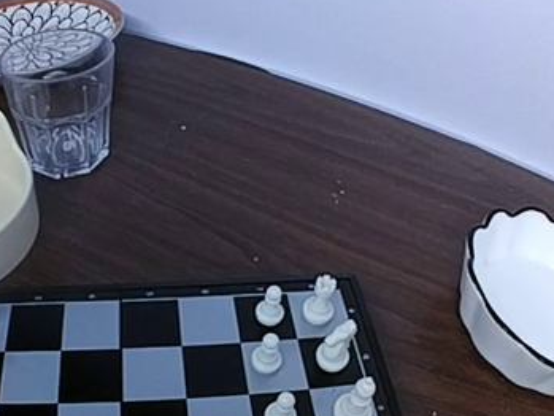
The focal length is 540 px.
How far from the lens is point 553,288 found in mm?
360

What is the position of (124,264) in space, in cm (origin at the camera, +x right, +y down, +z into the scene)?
(-9.6, 3.5, 33.0)

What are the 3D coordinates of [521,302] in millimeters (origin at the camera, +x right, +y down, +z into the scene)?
(172, 63, 347)

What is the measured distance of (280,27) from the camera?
1.761 feet

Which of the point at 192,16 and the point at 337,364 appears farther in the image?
the point at 192,16

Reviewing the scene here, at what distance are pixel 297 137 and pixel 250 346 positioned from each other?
8.94 inches

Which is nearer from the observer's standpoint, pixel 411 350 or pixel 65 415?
pixel 65 415

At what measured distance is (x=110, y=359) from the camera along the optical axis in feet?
0.856

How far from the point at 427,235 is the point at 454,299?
6.0cm

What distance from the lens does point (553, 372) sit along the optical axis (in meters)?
0.267

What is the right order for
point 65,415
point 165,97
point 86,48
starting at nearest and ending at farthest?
1. point 65,415
2. point 86,48
3. point 165,97

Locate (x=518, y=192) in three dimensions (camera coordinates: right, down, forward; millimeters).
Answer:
(218, -17, 456)

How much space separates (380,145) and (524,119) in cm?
15.4

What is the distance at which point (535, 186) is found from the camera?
1.545ft

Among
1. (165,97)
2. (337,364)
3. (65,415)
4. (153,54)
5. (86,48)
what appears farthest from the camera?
(153,54)

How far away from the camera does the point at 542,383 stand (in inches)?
11.07

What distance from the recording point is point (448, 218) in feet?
1.351

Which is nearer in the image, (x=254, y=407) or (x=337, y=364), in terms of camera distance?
(x=254, y=407)

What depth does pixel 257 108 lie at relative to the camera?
48.6 cm

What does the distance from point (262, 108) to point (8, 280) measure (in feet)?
0.897

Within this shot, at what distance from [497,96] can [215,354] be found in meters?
0.375

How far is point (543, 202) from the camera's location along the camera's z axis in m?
0.453

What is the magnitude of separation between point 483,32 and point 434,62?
0.058 m
